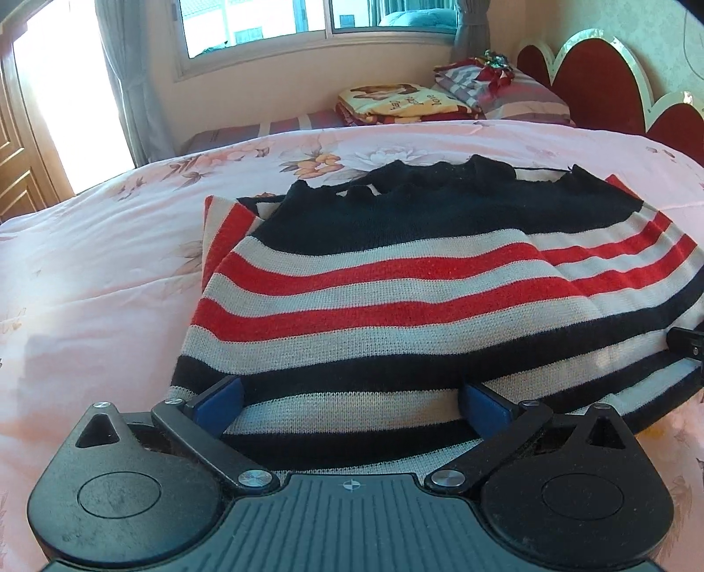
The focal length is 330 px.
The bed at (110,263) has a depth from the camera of 25 cm.
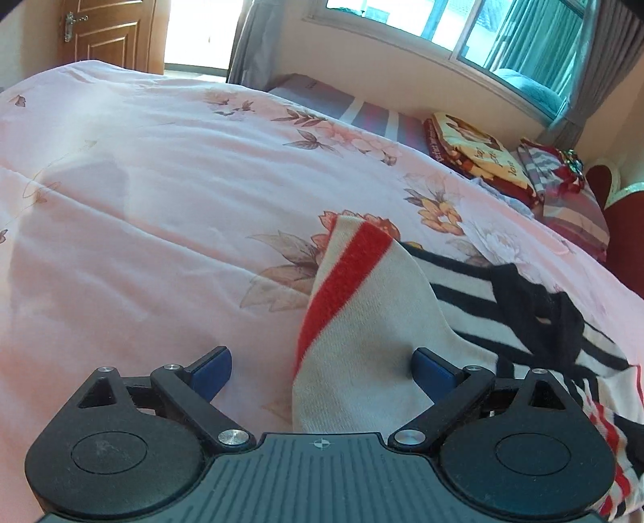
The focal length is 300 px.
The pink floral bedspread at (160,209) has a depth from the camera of 19 cm.
